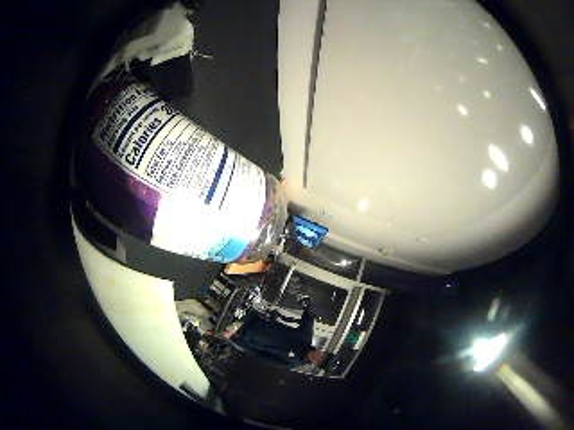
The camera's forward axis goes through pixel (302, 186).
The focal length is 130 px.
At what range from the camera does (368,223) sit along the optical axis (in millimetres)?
1200

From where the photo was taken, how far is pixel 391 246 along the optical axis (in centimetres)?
153.6

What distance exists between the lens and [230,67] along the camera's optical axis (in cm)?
27.3

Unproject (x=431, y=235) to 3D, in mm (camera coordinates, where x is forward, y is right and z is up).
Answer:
(997, 1170, -542)

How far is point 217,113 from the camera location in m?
0.313

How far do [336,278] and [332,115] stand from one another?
2548 millimetres

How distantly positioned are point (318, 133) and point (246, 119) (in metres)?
0.348

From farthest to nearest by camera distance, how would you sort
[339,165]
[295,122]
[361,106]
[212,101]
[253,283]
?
[253,283]
[339,165]
[295,122]
[361,106]
[212,101]

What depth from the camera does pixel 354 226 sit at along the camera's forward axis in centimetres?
137.3

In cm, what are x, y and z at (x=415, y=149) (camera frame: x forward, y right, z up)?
(51.1, 46.1, 13.8)

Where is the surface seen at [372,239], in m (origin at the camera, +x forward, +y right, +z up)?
(1.515, 0.740, -0.722)

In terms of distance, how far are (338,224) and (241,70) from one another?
151.2 cm

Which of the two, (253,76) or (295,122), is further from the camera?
(295,122)

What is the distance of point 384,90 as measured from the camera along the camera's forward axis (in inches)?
15.49

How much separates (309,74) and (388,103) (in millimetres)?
321

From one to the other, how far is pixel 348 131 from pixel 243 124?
1.442 ft

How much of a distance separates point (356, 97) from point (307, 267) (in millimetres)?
2458

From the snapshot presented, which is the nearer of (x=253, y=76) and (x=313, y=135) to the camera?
(x=253, y=76)

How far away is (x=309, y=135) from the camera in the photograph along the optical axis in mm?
713

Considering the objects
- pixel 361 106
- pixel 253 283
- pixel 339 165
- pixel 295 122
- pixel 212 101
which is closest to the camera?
pixel 212 101

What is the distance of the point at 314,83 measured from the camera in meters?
0.481

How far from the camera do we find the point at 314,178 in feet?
3.124

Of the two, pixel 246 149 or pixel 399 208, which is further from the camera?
pixel 399 208
